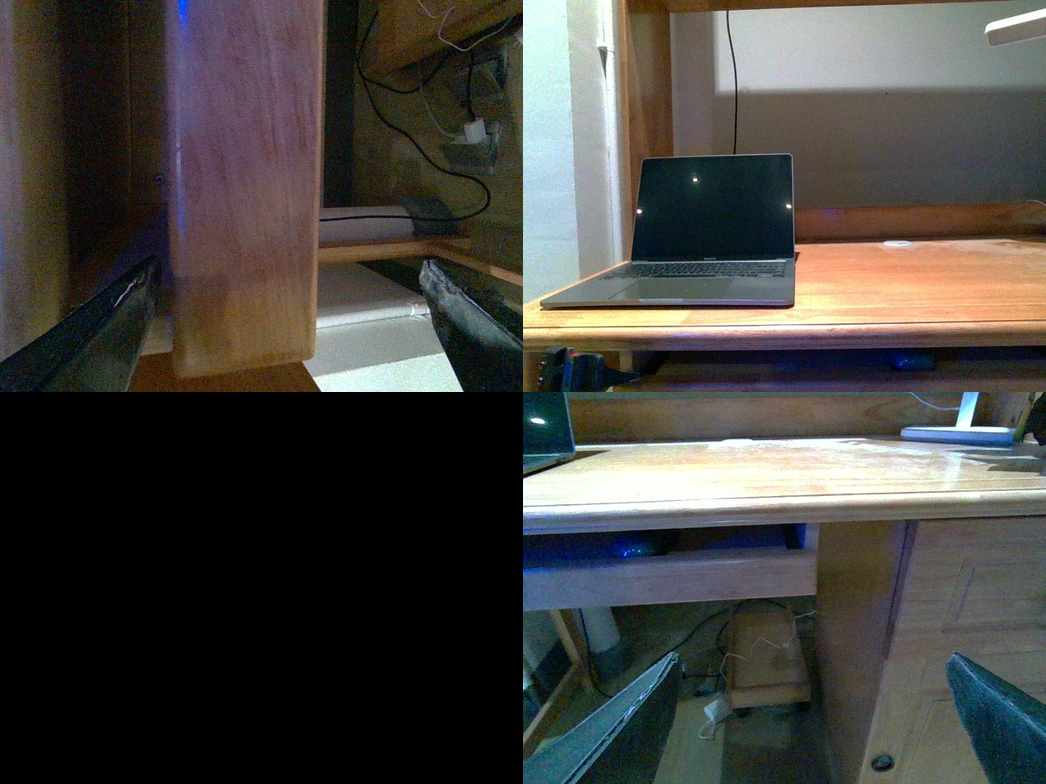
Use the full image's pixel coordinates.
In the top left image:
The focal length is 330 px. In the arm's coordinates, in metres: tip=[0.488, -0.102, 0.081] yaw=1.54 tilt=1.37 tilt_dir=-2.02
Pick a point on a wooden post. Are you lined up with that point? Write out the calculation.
Wooden post: pixel (241, 188)
Spot straight below the gripper: (289, 269)
Error right in the image ≈ 0.008 m (as if seen from straight overhead; perspective puts the point's pixel left of the landing spot)
Error up in the image ≈ 0.026 m
Image right, in the arm's axes = (cos(yaw), sin(yaw)) = (cos(1.54), sin(1.54)) = (0.031, 1.000)
Image up, in the arm's axes = (-sin(yaw), cos(yaw)) = (-1.000, 0.031)
Move = error right × image right + error up × image up = 0.008 × (0.031, 1.000) + 0.026 × (-1.000, 0.031) = (-0.026, 0.009) m
Target = tip + move = (0.488, -0.102) + (-0.026, 0.009) = (0.462, -0.093) m
Distance to move = √((-0.026)² + 0.009²) = 0.028 m
Lined up (within 0.02 m)? 0.028 ≥ 0.02, so no
